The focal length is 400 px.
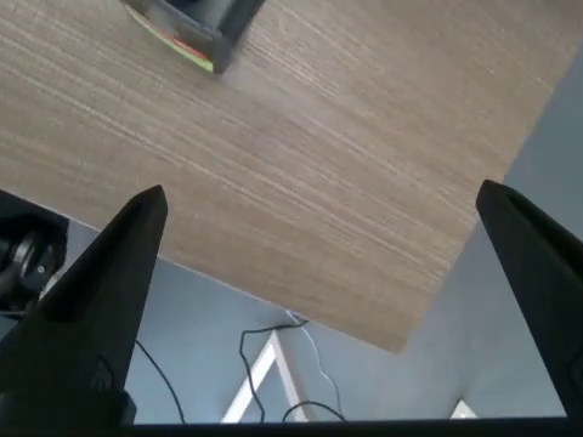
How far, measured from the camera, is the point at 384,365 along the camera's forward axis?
1227 mm

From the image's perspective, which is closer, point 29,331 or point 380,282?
point 29,331

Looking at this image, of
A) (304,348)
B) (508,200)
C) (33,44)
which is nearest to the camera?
(508,200)

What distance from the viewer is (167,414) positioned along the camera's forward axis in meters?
1.097

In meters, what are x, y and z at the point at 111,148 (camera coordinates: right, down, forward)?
(-0.111, -0.043, 0.242)

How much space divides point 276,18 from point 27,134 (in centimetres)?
16.4

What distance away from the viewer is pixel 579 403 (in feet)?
0.254

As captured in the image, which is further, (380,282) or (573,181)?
(573,181)

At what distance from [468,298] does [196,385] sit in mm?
856

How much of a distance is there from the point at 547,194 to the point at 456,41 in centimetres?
111.5

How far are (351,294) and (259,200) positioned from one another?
0.103 meters

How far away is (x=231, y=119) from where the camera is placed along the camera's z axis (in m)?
0.253

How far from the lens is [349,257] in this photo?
295mm

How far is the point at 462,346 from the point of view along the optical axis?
127.7 centimetres

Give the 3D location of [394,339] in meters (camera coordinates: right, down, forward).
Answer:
(0.084, 0.099, 0.324)

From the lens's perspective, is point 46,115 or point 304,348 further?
point 304,348

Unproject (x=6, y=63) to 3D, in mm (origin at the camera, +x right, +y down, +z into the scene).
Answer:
(-160, -87, 219)

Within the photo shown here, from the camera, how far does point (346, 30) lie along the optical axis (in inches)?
10.07

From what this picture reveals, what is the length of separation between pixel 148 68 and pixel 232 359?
101.2 centimetres

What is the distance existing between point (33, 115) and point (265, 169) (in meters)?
0.141

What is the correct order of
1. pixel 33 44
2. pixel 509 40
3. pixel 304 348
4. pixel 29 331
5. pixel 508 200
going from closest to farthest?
pixel 29 331 < pixel 508 200 < pixel 33 44 < pixel 509 40 < pixel 304 348

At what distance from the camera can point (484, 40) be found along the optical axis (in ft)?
0.909

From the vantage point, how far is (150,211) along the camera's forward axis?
0.353ft
